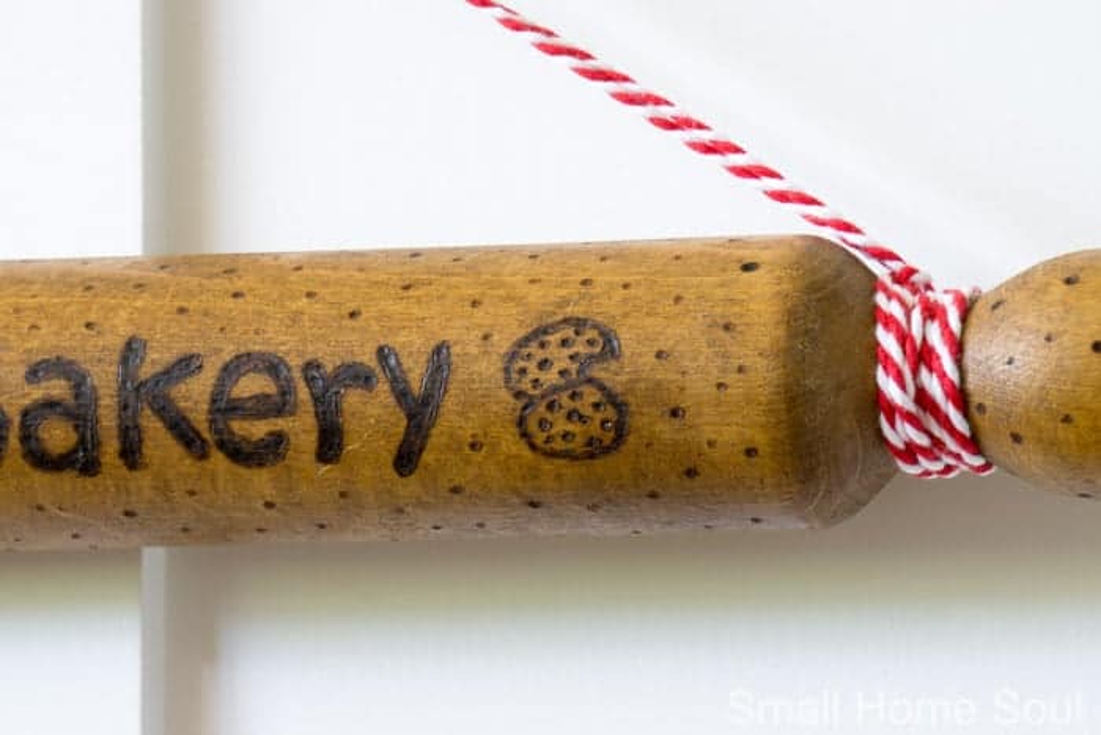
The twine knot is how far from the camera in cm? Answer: 37.3 cm
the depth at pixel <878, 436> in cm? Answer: 37.9 cm
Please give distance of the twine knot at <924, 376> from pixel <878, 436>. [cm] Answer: 1.3 cm
